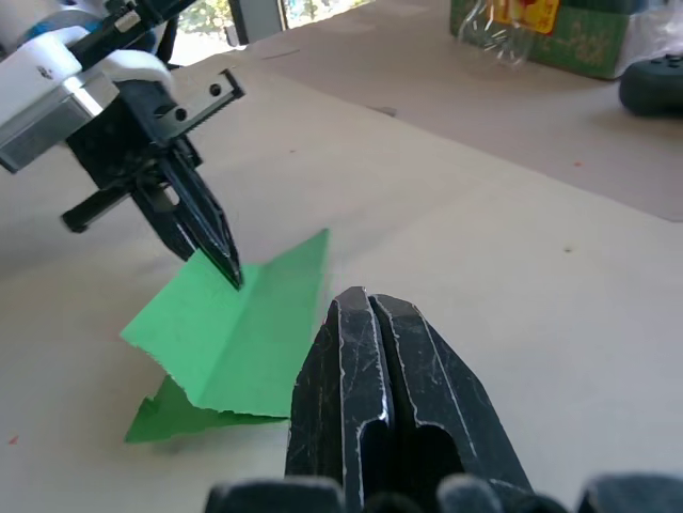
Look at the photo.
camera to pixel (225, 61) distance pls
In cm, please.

56.5 cm

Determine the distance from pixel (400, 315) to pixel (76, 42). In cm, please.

16.3 cm

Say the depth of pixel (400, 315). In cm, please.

7.7 cm

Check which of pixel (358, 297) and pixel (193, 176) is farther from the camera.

Pixel (193, 176)

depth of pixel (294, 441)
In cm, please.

6.0 cm

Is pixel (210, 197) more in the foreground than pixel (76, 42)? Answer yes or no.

No

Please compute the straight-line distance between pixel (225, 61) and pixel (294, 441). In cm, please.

60.1 cm

